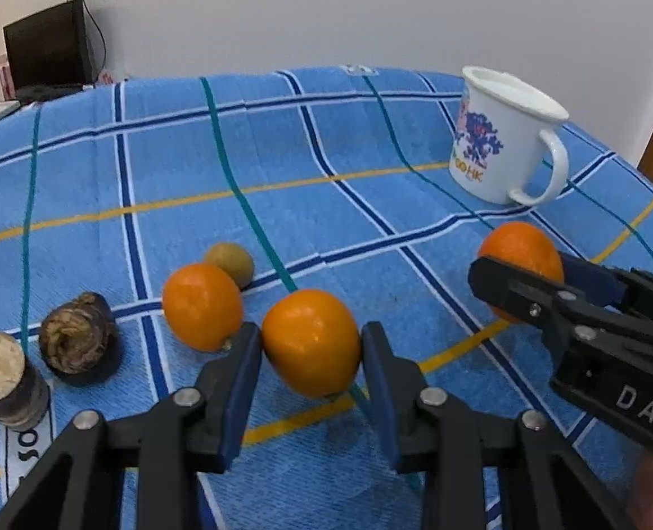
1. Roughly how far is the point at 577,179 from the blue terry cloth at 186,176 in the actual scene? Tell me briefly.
Estimated: 37.0 centimetres.
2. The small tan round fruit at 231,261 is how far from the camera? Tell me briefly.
I'd estimate 16.6 centimetres.
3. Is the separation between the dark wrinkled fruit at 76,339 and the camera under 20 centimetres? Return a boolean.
true
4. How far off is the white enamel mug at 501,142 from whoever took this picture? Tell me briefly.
Looks like 22.7 centimetres.
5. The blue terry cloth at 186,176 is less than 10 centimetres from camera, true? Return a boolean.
false
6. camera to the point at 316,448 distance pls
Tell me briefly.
About 12.3 centimetres.
